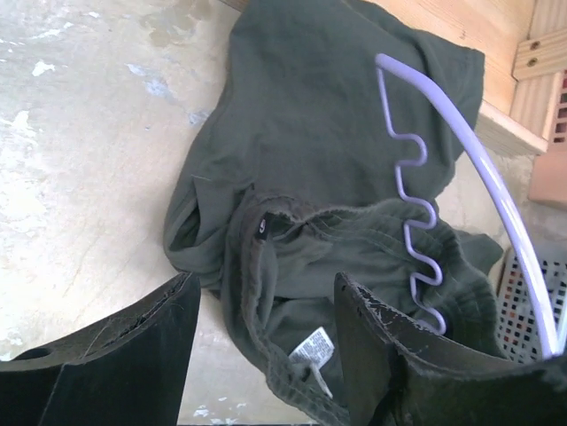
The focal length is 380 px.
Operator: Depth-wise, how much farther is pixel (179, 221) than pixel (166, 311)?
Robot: 185mm
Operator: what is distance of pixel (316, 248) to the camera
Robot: 305mm
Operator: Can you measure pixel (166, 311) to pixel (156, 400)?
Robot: 23mm
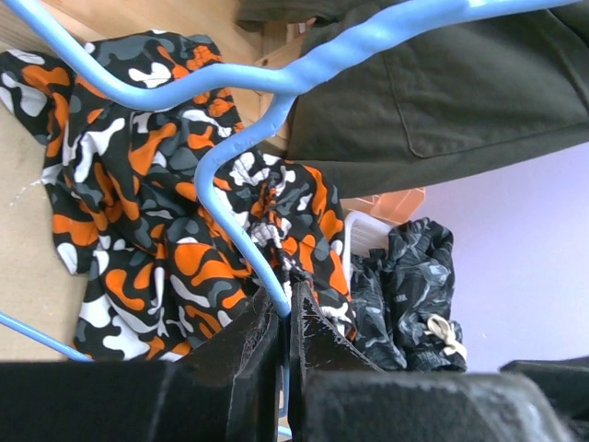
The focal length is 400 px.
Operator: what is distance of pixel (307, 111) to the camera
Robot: 452mm
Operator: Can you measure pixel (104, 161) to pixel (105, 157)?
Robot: 4mm
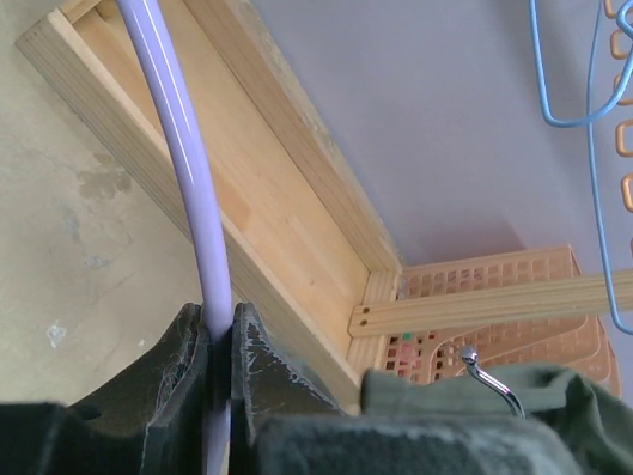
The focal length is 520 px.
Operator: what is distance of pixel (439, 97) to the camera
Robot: 731mm
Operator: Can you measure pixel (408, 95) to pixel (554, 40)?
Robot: 186mm
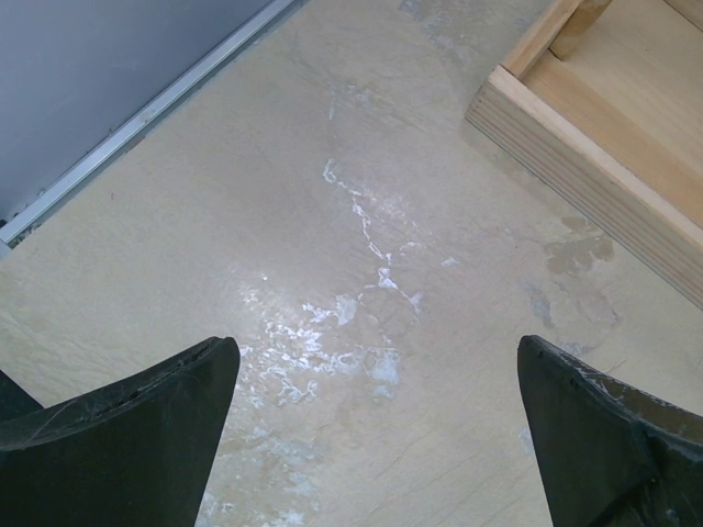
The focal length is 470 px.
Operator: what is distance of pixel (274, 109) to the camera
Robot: 352mm
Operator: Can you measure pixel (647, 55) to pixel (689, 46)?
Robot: 45mm
